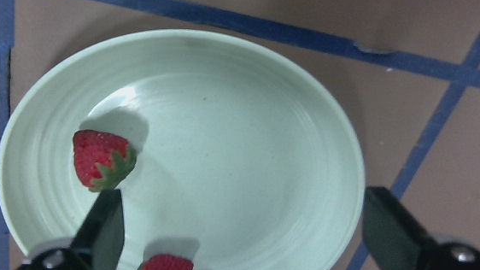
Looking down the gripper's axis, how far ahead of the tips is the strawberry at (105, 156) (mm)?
Roughly 39 mm.
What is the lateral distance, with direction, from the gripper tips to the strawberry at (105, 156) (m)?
Roughly 0.066 m left.
